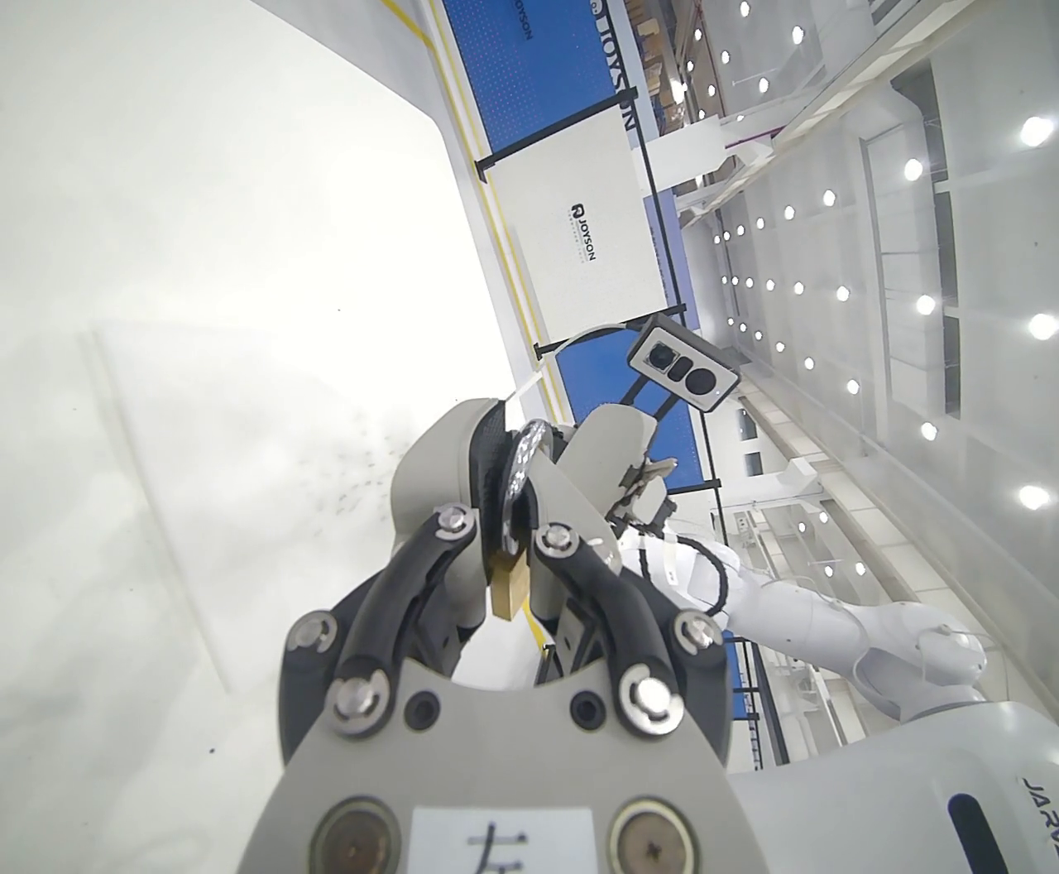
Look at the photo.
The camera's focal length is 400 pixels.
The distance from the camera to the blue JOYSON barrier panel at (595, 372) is 118.3 in.
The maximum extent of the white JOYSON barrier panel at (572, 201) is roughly 49.3 in.
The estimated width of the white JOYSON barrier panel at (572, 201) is 33.5 in.
